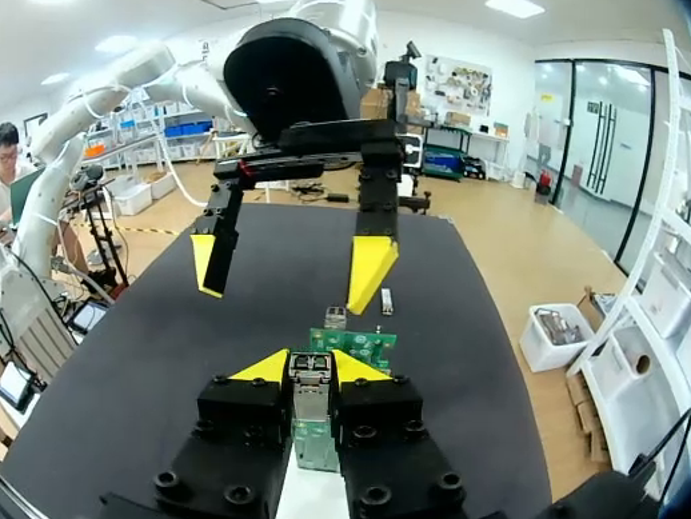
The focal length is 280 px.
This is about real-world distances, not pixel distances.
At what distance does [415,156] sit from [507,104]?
6.668 ft

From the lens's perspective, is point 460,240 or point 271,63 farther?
point 460,240

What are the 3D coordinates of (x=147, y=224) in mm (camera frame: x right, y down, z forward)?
(-1880, -323, 2200)

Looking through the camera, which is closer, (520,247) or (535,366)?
(535,366)

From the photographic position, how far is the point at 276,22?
11.2 centimetres

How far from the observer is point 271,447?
0.061 m

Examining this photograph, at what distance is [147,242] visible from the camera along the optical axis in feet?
6.382

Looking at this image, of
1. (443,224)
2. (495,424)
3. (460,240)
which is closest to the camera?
(495,424)

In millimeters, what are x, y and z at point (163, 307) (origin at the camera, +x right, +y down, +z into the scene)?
(-299, 83, 393)

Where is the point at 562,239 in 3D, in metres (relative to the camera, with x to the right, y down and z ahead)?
(2.324, -0.187, 2.349)

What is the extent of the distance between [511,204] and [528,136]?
1679mm

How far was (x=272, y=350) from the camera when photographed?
35.6 centimetres

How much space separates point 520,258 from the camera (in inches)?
79.06

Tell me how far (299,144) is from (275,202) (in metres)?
2.682

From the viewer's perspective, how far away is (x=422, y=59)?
3204mm

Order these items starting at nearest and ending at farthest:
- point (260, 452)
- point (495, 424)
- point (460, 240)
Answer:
point (260, 452)
point (495, 424)
point (460, 240)

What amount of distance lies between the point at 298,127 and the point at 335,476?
1.003 ft

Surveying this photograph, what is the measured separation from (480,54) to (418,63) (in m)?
1.055

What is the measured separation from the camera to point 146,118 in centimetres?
350.1

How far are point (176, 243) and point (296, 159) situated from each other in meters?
0.519

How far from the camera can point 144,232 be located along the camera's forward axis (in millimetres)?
2069

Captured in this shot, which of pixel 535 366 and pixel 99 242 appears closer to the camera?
pixel 535 366

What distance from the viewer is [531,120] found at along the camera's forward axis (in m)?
3.384
